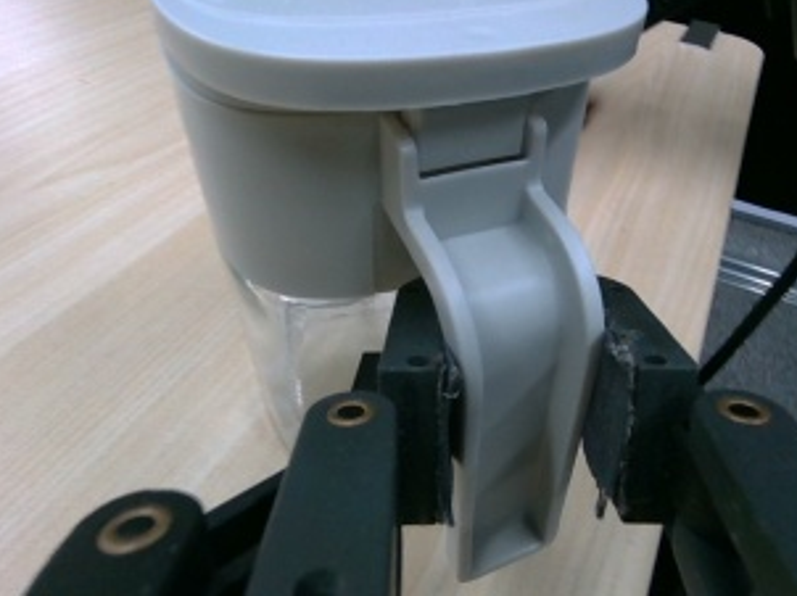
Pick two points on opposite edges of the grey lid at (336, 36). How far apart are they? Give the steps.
True span: about 5.6 cm
Edge pixels: (162, 36), (637, 36)
Apparent span = 637 - 162 = 475 px
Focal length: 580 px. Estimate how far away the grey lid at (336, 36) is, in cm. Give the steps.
Depth = focal length * true span / apparent span = 580 * 5.6 / 475 = 6.8 cm
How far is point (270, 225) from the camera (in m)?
0.079
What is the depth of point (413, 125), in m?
0.068
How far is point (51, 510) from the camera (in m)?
0.137
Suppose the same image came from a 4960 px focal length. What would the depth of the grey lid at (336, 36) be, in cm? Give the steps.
Depth = focal length * true span / apparent span = 4960 * 5.6 / 475 = 58.5 cm
